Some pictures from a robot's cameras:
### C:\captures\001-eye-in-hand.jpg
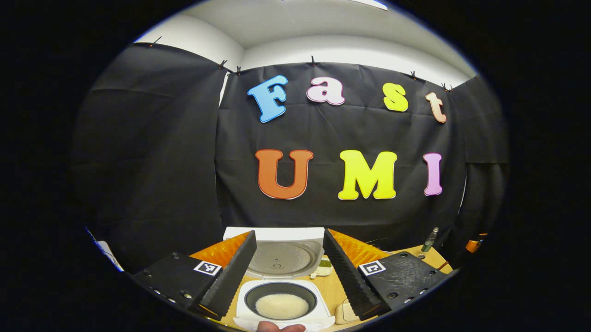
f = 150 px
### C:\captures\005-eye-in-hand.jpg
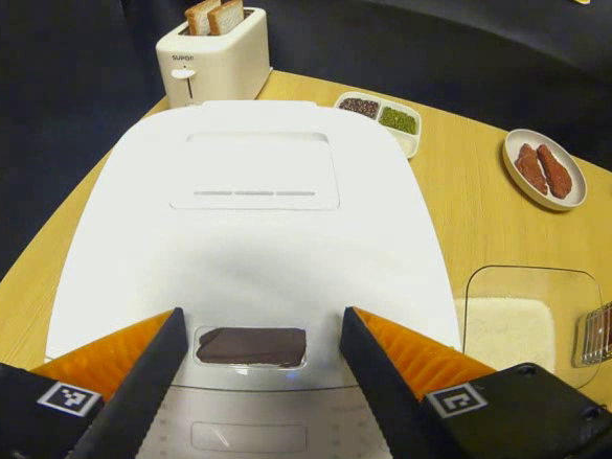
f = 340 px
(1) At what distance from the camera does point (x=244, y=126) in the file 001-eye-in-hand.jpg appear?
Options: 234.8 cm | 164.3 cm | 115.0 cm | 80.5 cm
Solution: 80.5 cm
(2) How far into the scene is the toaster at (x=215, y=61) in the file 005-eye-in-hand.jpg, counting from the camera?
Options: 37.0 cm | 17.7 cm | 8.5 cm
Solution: 37.0 cm
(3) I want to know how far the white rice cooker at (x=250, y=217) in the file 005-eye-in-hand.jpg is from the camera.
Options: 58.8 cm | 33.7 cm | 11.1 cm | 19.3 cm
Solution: 19.3 cm
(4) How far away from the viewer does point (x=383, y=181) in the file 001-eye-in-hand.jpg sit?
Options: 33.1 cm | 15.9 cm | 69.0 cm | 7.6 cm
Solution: 69.0 cm
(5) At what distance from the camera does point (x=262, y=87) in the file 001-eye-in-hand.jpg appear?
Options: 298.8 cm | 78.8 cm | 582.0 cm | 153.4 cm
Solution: 78.8 cm
